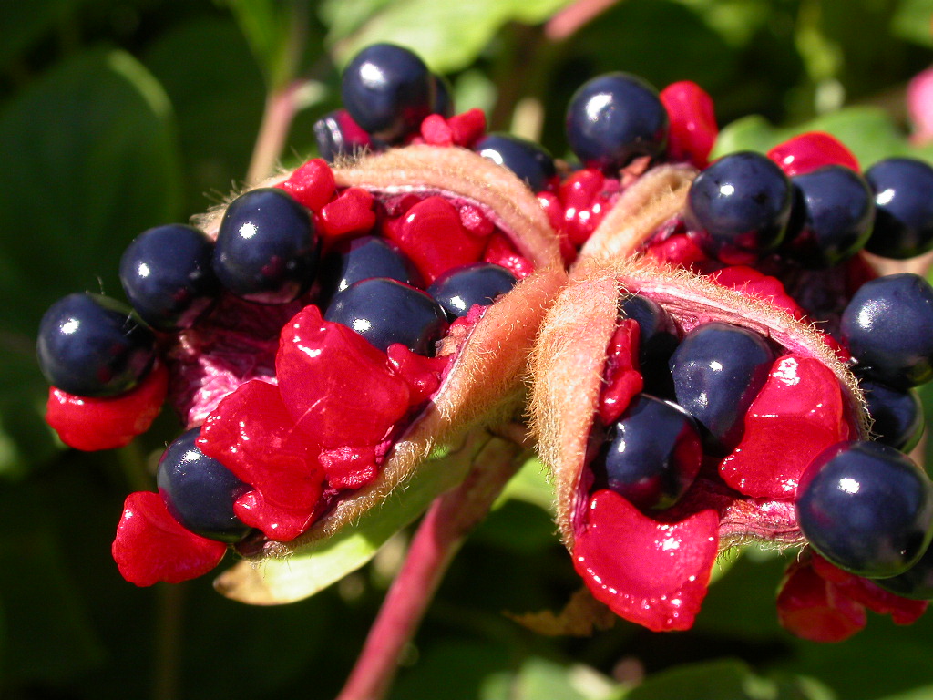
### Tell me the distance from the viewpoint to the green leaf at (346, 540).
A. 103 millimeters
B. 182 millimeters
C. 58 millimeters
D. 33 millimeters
A

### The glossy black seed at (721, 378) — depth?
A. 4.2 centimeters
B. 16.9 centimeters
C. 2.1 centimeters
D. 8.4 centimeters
D

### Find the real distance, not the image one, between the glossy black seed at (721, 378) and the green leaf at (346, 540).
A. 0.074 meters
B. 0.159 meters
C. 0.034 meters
C

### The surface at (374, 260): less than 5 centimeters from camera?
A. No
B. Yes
A

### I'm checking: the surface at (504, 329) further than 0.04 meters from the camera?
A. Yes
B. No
A

